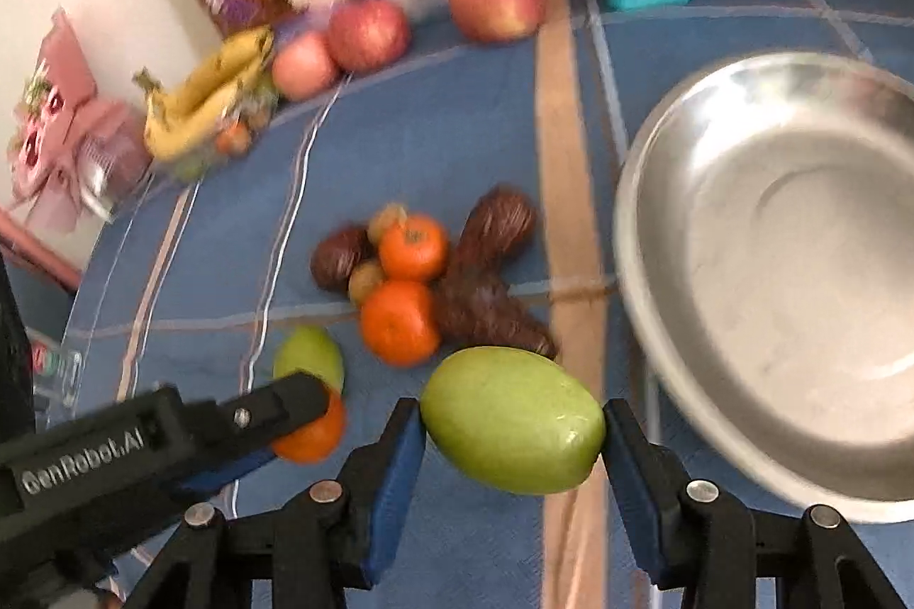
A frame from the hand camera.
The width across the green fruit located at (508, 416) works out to 4.8 centimeters.
